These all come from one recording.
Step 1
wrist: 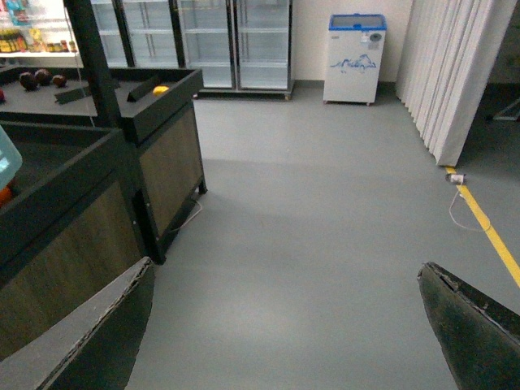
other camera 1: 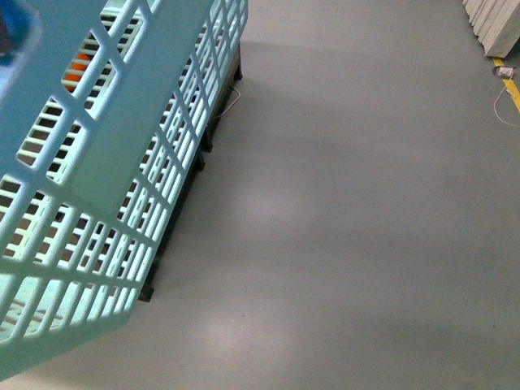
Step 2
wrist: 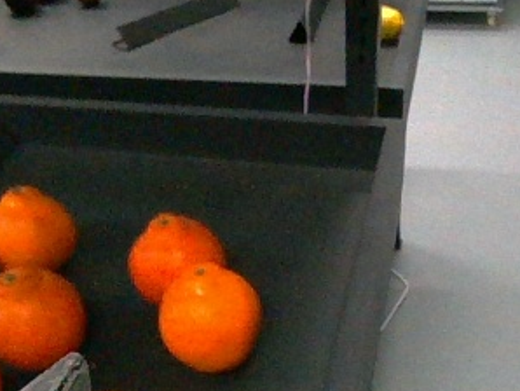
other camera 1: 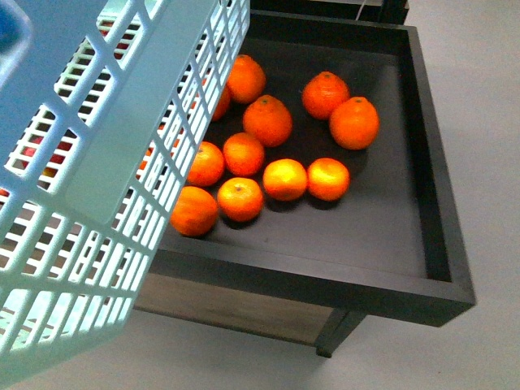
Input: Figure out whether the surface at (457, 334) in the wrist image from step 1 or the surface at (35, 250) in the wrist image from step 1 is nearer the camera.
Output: surface at (457, 334) in the wrist image from step 1
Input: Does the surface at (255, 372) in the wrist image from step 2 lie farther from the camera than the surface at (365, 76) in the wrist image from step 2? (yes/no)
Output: No.
